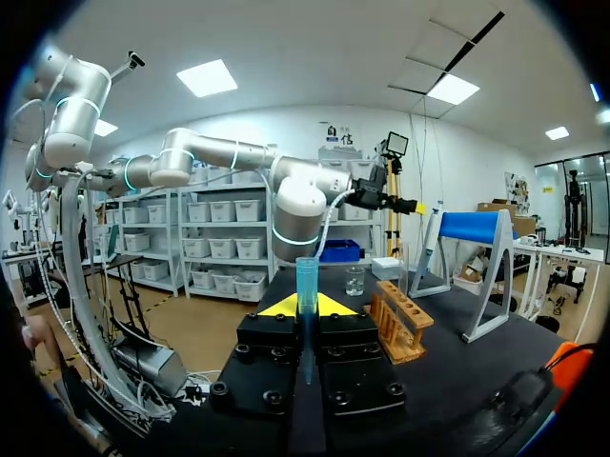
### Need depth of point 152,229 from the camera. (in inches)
100.3 in.

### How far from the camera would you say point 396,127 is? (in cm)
256.1 cm.

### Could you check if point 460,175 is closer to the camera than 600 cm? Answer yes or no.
Yes.

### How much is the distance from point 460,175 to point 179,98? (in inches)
174.3 in.

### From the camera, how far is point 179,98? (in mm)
1920 mm.

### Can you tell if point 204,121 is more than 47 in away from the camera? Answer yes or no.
Yes.

